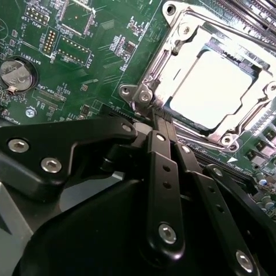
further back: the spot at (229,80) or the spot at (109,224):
The spot at (229,80).
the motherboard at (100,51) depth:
14 cm.
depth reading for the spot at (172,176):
9 cm.
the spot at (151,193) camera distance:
8 cm.
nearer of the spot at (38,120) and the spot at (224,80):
The spot at (224,80).
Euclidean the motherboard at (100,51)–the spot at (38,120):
7 cm.
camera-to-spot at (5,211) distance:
7 cm.
